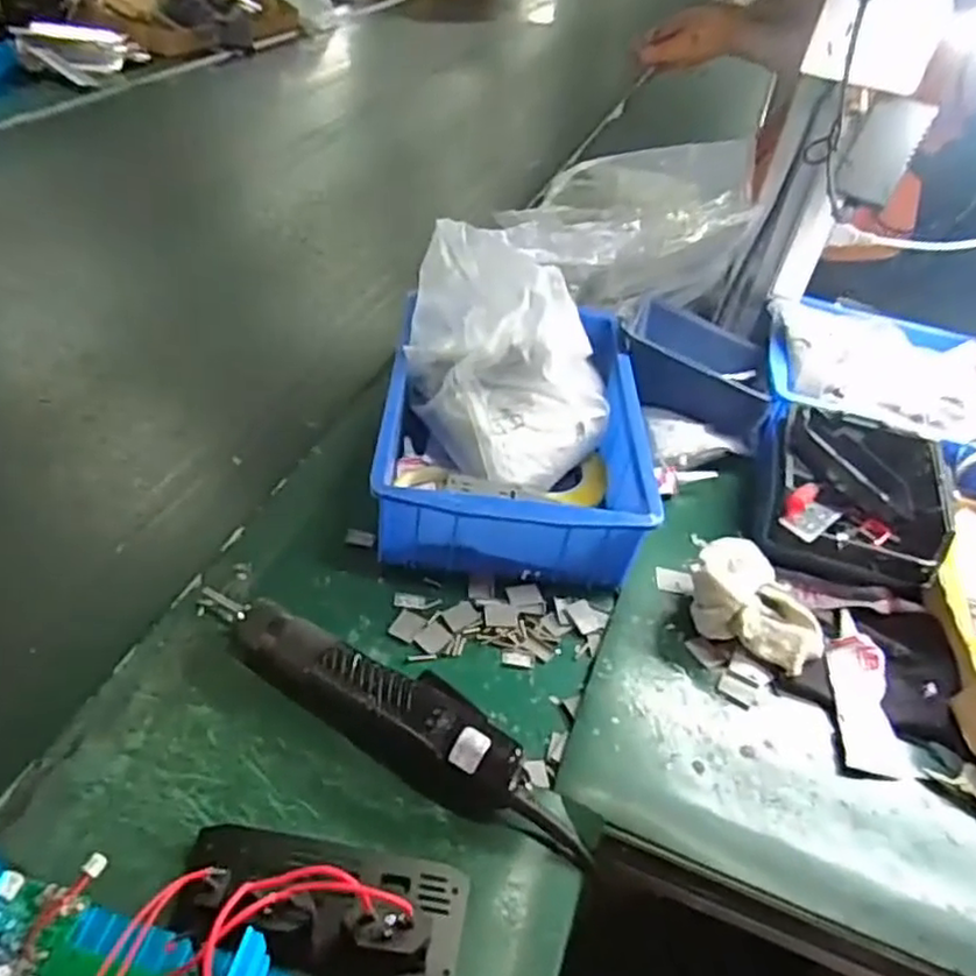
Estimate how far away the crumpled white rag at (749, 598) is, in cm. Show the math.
Opposite edges: (698, 554), (799, 674)
Actual size across the line of sight ≈ 11.0 cm
Apparent size = √((799 − 698)² + (674 − 554)²) = 157 px
Focal length ≈ 750 px
Depth = focal length × actual size / apparent size = 750 × 11.0 / 157 = 52.5 cm
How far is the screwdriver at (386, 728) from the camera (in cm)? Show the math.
Opposite edges: (204, 588), (589, 866)
Actual size across the line of sight ≈ 29.3 cm
Apparent size = √((589 − 204)² + (866 − 588)²) = 475 px
Depth = focal length × actual size / apparent size = 750 × 29.3 / 475 = 46.3 cm
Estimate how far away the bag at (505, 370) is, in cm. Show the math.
Opposite edges: (453, 219), (539, 492)
Actual size across the line of sight ≈ 22.9 cm
Apparent size = √((539 − 453)² + (492 − 219)²) = 286 px
Depth = focal length × actual size / apparent size = 750 × 22.9 / 286 = 60.1 cm
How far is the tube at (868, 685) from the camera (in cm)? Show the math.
Opposite edges: (842, 609), (896, 780)
Actual size across the line of sight ≈ 12.1 cm
Apparent size = √((896 − 842)² + (780 − 609)²) = 179 px
Depth = focal length × actual size / apparent size = 750 × 12.1 / 179 = 50.7 cm
